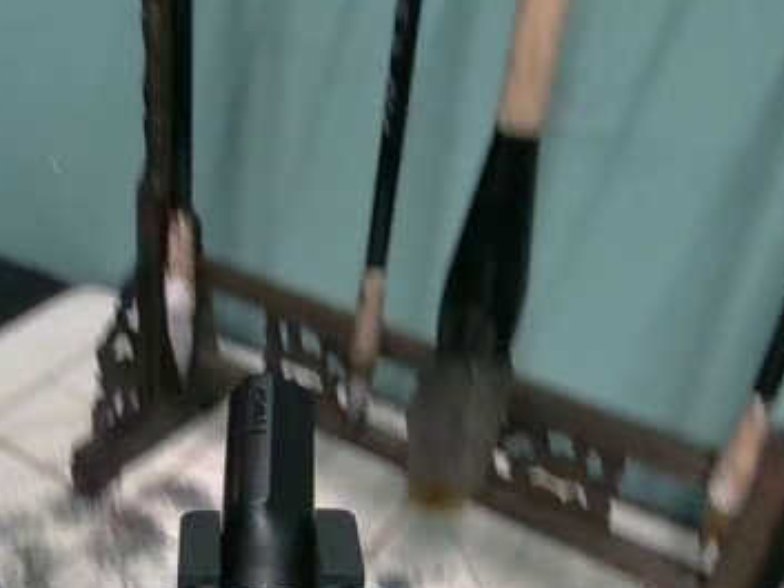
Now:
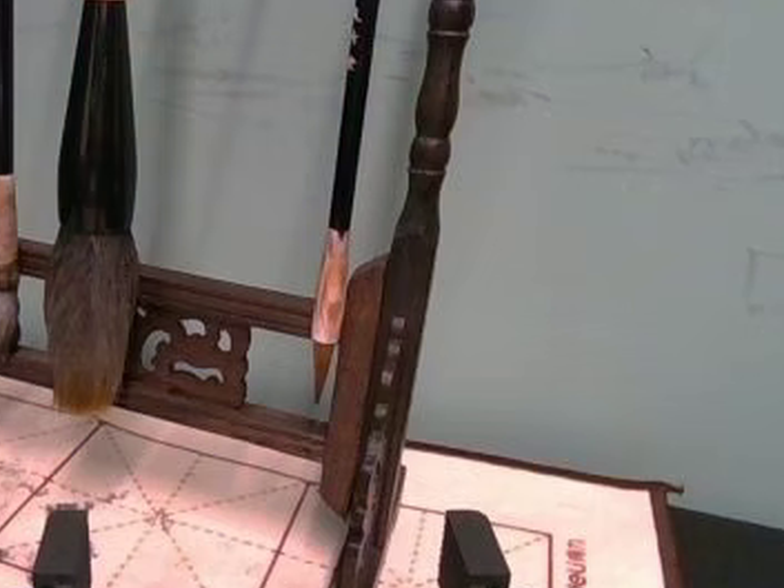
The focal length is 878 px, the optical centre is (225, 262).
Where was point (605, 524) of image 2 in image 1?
out of view
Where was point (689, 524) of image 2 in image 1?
out of view
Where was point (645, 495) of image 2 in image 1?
out of view
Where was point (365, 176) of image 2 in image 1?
[757, 266]
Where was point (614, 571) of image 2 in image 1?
out of view
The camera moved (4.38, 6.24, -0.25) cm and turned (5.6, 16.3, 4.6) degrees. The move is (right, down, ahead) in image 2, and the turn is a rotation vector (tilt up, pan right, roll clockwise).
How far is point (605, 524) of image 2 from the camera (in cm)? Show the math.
Same point in image 1: out of view, so can't triangulate
Depth by eye ≈ 35.3 cm
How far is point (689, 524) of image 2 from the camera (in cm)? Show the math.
Same point in image 1: out of view, so can't triangulate
Depth by eye ≈ 35.8 cm
